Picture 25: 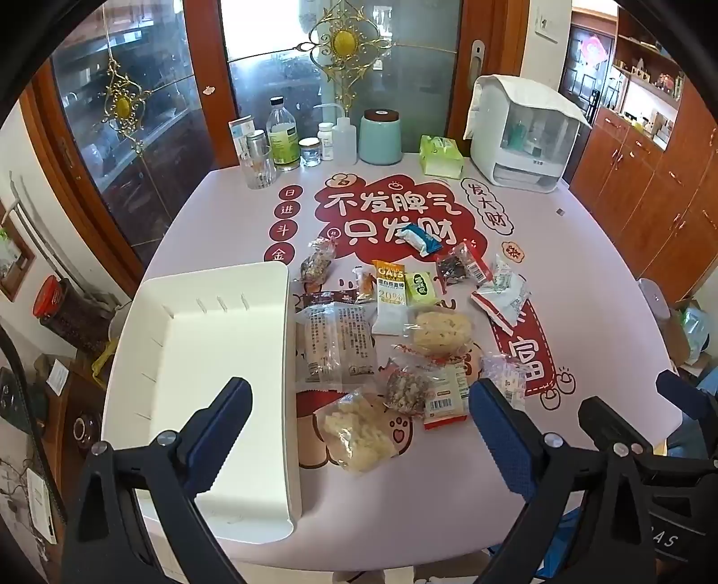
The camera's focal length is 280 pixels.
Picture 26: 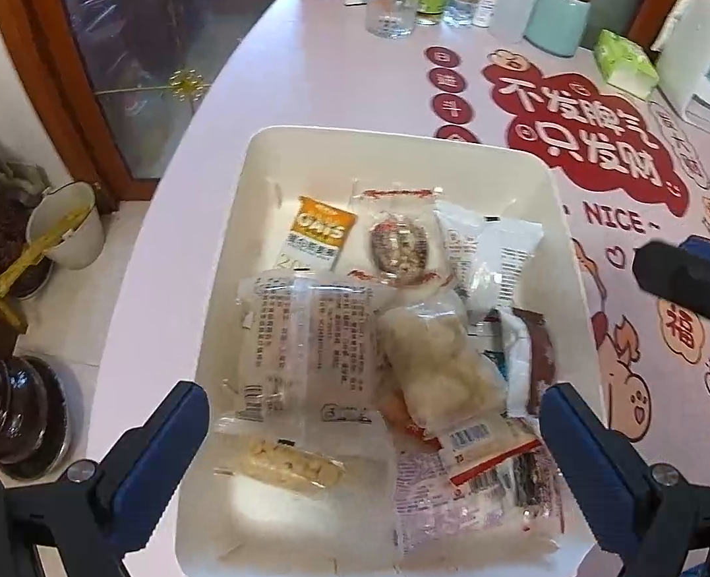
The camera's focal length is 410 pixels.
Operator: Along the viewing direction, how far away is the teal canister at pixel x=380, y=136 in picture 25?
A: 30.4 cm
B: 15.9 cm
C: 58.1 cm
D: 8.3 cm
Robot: C: 58.1 cm
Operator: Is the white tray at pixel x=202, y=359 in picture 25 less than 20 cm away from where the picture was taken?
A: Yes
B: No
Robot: B: No
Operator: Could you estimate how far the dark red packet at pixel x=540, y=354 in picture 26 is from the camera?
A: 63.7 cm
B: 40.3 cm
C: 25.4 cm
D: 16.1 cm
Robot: C: 25.4 cm
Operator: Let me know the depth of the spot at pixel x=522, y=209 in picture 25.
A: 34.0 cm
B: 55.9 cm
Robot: B: 55.9 cm
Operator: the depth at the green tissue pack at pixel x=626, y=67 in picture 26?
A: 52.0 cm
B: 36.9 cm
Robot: A: 52.0 cm
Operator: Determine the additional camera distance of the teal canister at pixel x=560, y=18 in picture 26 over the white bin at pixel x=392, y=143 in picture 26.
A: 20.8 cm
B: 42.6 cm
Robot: A: 20.8 cm
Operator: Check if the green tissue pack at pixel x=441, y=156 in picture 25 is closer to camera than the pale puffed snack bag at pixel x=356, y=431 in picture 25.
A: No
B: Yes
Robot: A: No
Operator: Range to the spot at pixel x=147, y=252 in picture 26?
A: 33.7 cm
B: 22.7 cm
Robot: A: 33.7 cm
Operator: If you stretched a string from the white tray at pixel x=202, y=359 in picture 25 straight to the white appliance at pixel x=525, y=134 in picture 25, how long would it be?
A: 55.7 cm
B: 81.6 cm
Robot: B: 81.6 cm
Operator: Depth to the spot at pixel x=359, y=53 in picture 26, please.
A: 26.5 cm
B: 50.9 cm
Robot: B: 50.9 cm
